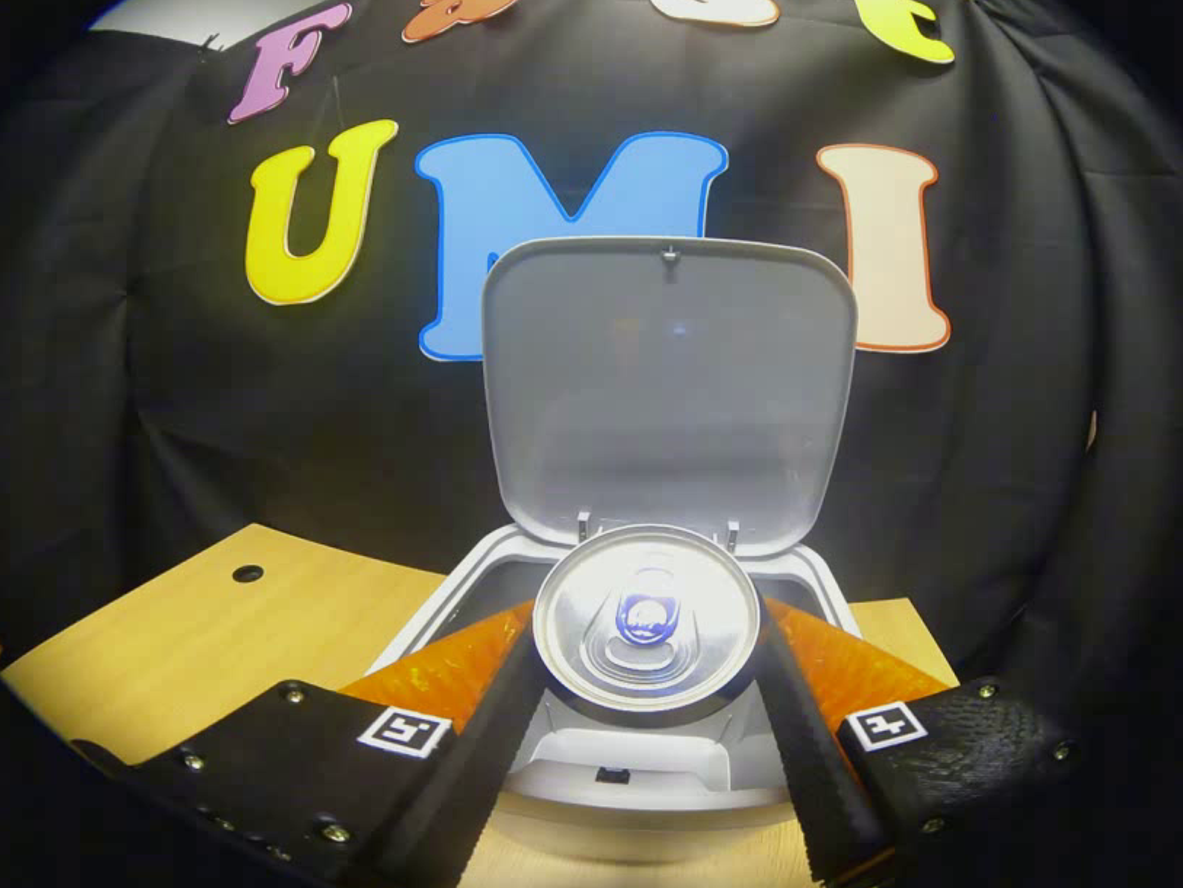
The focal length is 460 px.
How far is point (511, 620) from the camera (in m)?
0.127
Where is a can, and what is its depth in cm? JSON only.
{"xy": [645, 606], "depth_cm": 11.8}
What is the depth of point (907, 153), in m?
0.421
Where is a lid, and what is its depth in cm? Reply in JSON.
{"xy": [665, 339], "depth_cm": 23.2}
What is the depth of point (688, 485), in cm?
27.2
